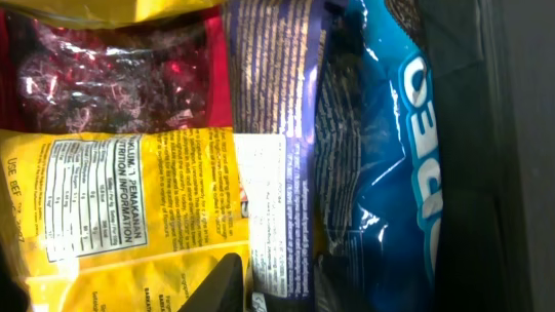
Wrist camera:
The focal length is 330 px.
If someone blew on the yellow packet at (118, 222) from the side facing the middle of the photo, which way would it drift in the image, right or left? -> Left.
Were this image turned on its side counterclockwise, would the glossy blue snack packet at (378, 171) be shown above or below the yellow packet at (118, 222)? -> Above.
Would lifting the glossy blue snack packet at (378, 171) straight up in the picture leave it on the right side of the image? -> Yes.
